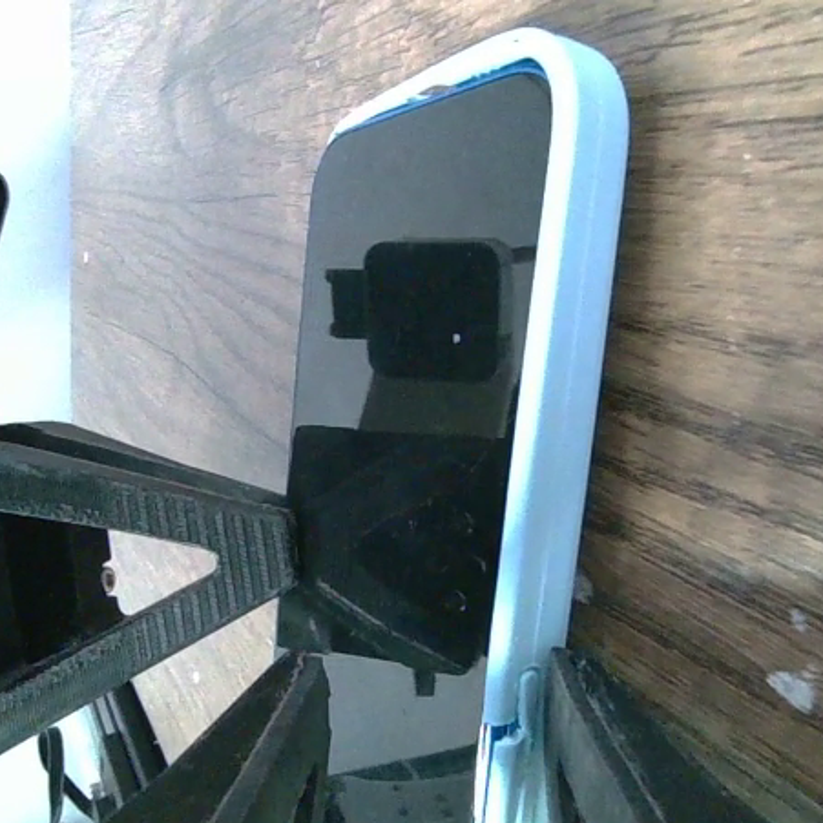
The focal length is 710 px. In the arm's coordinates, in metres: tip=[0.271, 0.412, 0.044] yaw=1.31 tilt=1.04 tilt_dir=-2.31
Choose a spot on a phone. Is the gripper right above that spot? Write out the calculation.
Phone: pixel (466, 205)
Going straight down, the gripper lands at: (472, 685)
Offset right in the picture ~ -0.003 m
Offset up in the picture ~ 0.066 m
Picture right, in the arm's axes = (cos(yaw), sin(yaw)) = (cos(1.31), sin(1.31)) = (0.258, 0.966)
Picture up, in the arm's axes = (-sin(yaw), cos(yaw)) = (-0.966, 0.258)
Move = offset right * picture right + offset up * picture up = -0.003 * (0.258, 0.966) + 0.066 * (-0.966, 0.258) = (-0.065, 0.014) m
Goal = tip + move = (0.271, 0.412) + (-0.065, 0.014) = (0.206, 0.426) m
Distance to move = sqrt((-0.065)**2 + 0.014**2) = 0.066 m
Lined up (within 0.02 m)? 0.066 >= 0.02, so no
